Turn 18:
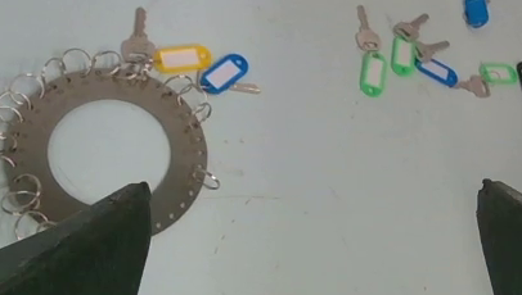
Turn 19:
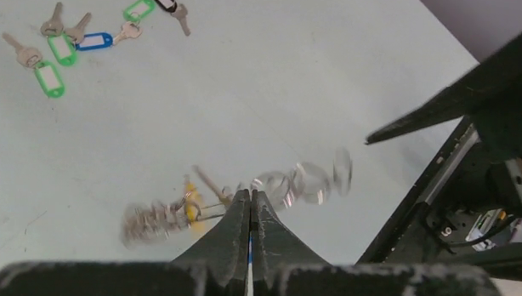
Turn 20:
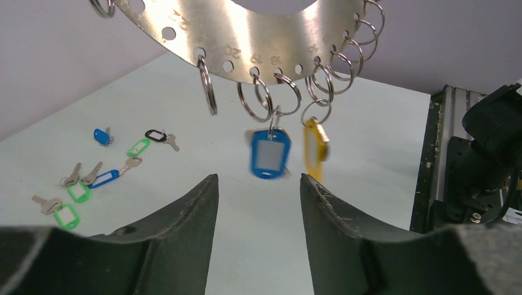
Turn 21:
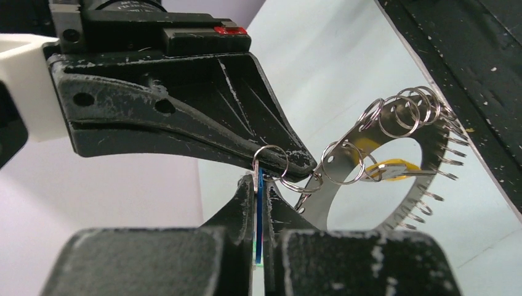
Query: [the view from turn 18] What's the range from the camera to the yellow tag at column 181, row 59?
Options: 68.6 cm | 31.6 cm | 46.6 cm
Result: 46.6 cm
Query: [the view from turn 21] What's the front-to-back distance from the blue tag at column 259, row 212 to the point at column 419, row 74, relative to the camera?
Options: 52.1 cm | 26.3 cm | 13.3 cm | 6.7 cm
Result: 26.3 cm
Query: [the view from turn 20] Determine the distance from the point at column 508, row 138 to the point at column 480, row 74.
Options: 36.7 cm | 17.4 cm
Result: 36.7 cm
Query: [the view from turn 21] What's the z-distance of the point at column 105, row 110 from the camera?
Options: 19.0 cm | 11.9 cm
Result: 11.9 cm
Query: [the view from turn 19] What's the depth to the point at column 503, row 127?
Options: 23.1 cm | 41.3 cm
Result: 23.1 cm
